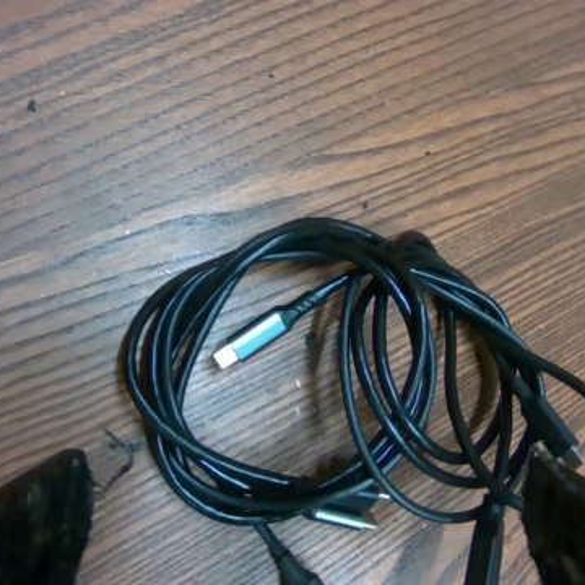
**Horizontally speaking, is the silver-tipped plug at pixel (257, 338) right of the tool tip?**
No.

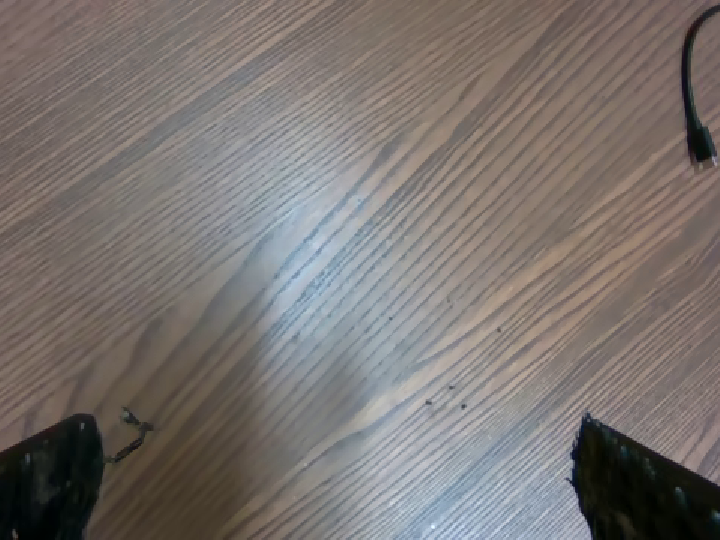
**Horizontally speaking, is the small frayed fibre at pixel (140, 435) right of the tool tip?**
No.

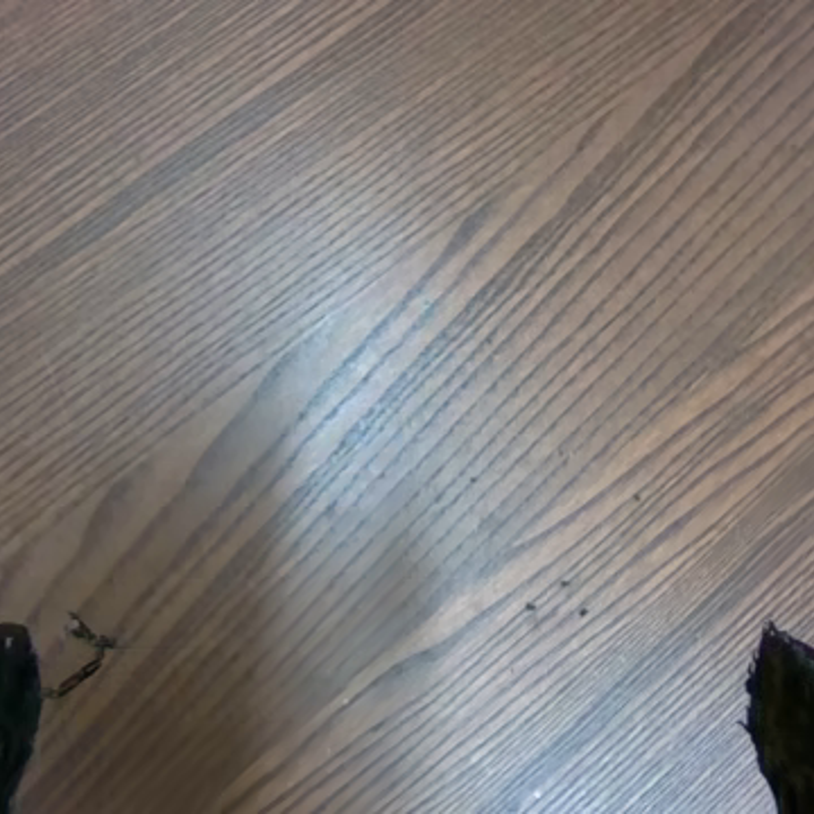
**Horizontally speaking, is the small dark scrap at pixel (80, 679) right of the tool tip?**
No.

